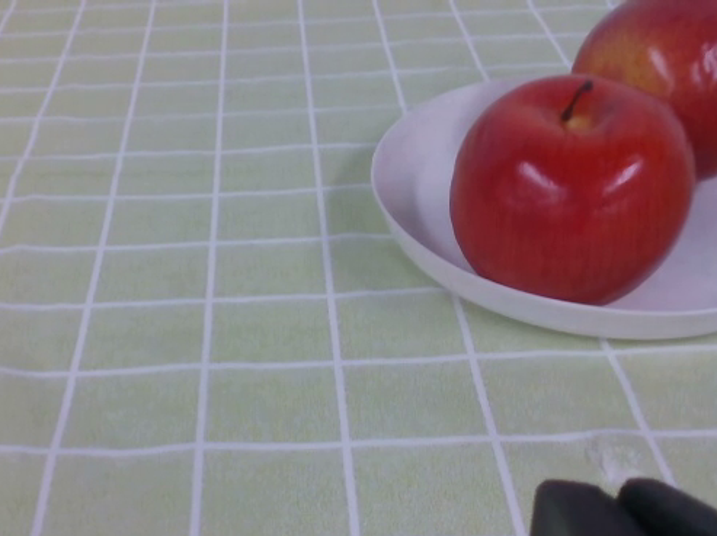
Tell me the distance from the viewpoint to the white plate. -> 329 millimetres
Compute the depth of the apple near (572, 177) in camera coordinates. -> 282 millimetres
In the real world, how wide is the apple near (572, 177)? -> 78 millimetres
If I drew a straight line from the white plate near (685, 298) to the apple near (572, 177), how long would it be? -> 82 millimetres
